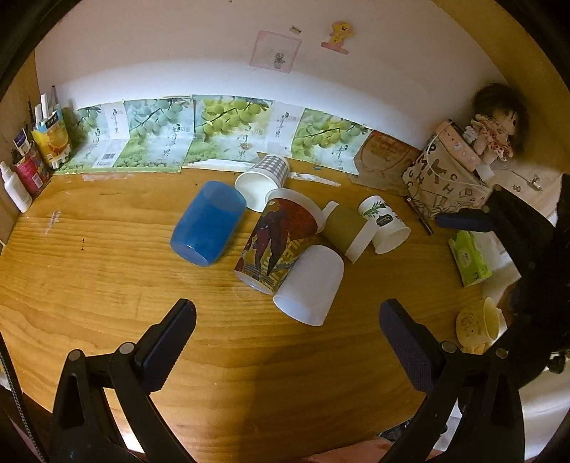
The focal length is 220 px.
<question>Does the blue plastic cup near 208,223 sit beyond the 61 centimetres mark from the camera? (yes/no)</question>
<answer>no</answer>
<question>Does the olive-banded paper cup near 347,232 sit beyond the 40 centimetres mark from the camera? (yes/no)</question>
<answer>no</answer>
<question>Does the checked paper cup near 265,175 sit beyond the 10 centimetres mark from the camera? (yes/no)</question>
<answer>yes</answer>
<question>Does the white plastic cup near 310,285 sit beyond the 10 centimetres mark from the camera? (yes/no)</question>
<answer>yes</answer>
